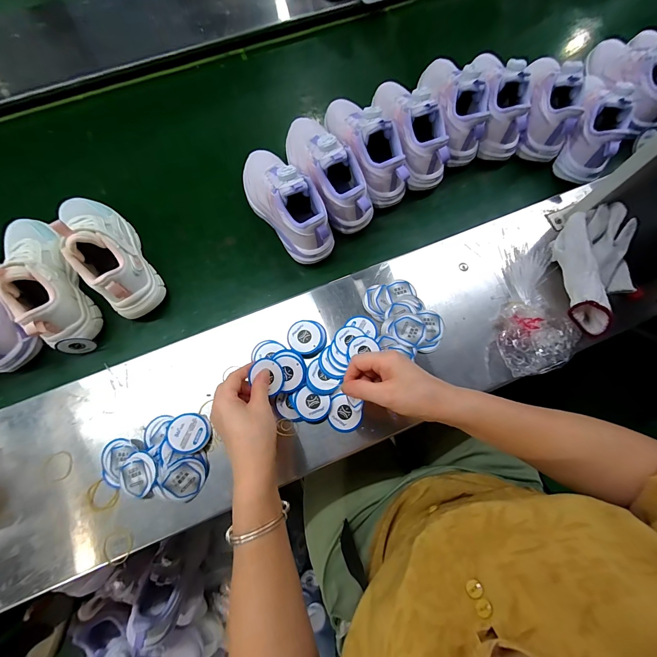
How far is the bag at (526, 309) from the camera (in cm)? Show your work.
Opposite edges: (509, 253), (550, 371)
True size parallel to the image plane ≈ 18.1 cm
Size in pixels = √((550 − 509)² + (371 − 253)²) = 125 px
Focal length ≈ 310 px
Depth = focal length × true size / size in pixels = 310 × 18.1 / 125 = 44.9 cm
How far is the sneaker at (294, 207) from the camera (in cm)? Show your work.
Opposite edges: (249, 154), (330, 253)
True size parallel to the image plane ≈ 20.1 cm
Size in pixels = √((330 − 249)² + (253 − 154)²) = 128 px
Depth = focal length × true size / size in pixels = 310 × 20.1 / 128 = 48.7 cm
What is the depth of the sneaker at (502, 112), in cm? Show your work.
Opposite edges: (493, 54), (500, 160)
True size parallel to the image plane ≈ 18.7 cm
Size in pixels = √((500 − 493)² + (160 − 54)²) = 106 px
Depth = focal length × true size / size in pixels = 310 × 18.7 / 106 = 54.7 cm
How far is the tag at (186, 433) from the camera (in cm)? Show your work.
Opposite edges: (166, 433), (211, 433)
True size parallel to the image plane ≈ 5.9 cm
Size in pixels = 211 − 166 = 45 px
Depth = focal length × true size / size in pixels = 310 × 5.9 / 45 = 40.6 cm
